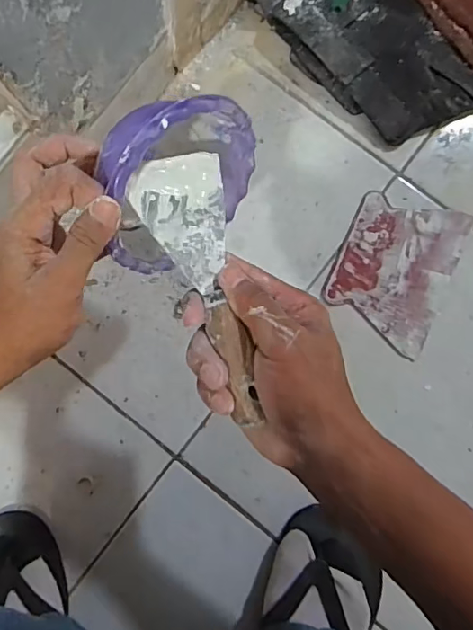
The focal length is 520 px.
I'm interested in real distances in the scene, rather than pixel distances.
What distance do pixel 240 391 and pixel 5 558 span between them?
1.280ft

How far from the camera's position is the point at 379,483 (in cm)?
28.5

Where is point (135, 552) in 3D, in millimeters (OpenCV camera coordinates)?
(-110, 256, 574)

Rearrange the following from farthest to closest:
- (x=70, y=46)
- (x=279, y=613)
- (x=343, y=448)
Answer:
(x=279, y=613), (x=70, y=46), (x=343, y=448)

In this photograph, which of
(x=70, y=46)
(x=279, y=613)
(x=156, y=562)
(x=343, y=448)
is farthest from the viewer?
(x=156, y=562)

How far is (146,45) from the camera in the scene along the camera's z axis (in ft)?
1.57

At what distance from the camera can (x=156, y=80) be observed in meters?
0.55

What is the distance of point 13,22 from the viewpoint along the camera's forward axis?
0.31 m

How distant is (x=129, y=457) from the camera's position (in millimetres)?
571

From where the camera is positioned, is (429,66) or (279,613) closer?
(279,613)

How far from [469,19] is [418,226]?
237mm

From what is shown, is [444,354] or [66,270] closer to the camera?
[66,270]

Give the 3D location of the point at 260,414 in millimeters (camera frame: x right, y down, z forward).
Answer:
(13, 56, 299)

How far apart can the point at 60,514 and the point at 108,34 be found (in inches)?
18.89

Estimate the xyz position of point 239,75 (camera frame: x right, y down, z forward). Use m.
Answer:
(0.004, -0.281, 0.595)

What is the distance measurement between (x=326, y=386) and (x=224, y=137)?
0.654ft

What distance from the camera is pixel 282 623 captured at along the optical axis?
20.36 inches

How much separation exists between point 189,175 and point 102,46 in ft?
0.60

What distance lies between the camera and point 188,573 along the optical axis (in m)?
0.57

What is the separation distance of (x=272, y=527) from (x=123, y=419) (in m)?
0.20

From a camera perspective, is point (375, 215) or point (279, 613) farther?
point (375, 215)

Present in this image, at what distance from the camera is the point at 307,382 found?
282 millimetres

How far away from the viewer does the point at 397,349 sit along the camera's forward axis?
22.92 inches
